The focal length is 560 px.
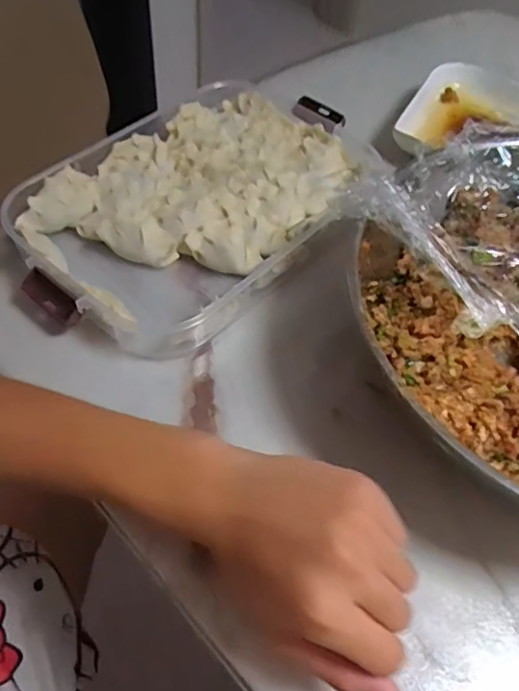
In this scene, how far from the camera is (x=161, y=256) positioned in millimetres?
463

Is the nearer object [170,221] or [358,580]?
[358,580]

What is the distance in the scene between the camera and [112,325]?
0.417 meters

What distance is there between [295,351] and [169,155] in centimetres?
22.5

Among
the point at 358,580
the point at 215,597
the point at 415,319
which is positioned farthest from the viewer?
the point at 415,319

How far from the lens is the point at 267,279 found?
1.483 ft

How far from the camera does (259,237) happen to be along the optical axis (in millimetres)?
473

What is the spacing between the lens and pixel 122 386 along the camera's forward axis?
0.415 m

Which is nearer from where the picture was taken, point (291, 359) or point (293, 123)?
point (291, 359)

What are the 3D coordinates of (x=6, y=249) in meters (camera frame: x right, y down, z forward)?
(-0.220, -0.084, 0.486)

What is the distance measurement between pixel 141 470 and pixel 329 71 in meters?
0.665

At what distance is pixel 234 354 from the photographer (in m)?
0.451

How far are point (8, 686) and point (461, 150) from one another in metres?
0.615

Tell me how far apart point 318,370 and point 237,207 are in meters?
0.162

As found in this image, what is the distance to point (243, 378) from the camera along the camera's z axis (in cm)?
46.2

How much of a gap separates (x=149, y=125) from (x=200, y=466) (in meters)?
0.386

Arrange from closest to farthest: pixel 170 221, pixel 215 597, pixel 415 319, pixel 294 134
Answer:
1. pixel 215 597
2. pixel 415 319
3. pixel 170 221
4. pixel 294 134

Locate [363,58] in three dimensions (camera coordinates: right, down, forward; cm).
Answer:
(14.1, -39.2, 77.6)

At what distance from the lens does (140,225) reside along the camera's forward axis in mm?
463

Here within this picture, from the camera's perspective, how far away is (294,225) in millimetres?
503

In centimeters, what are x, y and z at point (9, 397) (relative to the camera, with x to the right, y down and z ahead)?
(-14.3, 3.0, 31.6)
